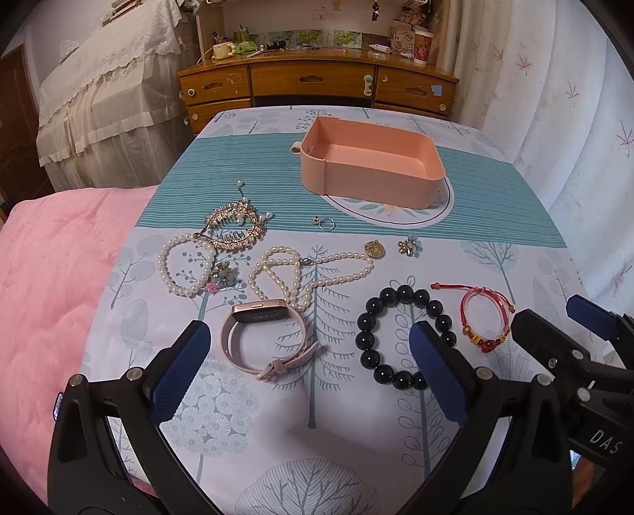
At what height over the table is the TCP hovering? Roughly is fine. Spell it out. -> seven centimetres
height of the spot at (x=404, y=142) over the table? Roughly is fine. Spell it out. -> three centimetres
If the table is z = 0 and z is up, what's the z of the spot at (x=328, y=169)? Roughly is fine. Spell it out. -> four centimetres
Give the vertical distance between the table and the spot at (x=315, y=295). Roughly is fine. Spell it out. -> zero centimetres
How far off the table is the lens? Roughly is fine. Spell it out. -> nineteen centimetres
